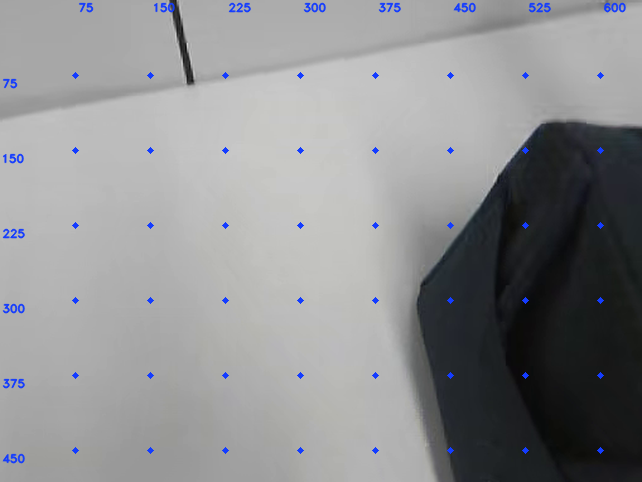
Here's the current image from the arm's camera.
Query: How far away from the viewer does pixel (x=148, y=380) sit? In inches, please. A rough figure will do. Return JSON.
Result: {"answer_in": 15}
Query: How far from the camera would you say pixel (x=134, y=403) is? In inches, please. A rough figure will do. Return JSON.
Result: {"answer_in": 15}
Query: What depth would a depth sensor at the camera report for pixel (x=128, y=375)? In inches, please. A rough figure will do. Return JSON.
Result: {"answer_in": 15}
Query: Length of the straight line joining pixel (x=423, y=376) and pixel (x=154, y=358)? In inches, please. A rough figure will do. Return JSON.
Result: {"answer_in": 7}
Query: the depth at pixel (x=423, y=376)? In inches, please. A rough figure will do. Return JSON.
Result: {"answer_in": 15}
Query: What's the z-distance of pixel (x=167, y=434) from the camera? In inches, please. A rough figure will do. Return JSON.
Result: {"answer_in": 14}
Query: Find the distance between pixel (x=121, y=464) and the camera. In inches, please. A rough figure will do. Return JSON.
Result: {"answer_in": 14}
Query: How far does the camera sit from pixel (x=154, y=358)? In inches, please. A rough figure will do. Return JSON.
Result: {"answer_in": 15}
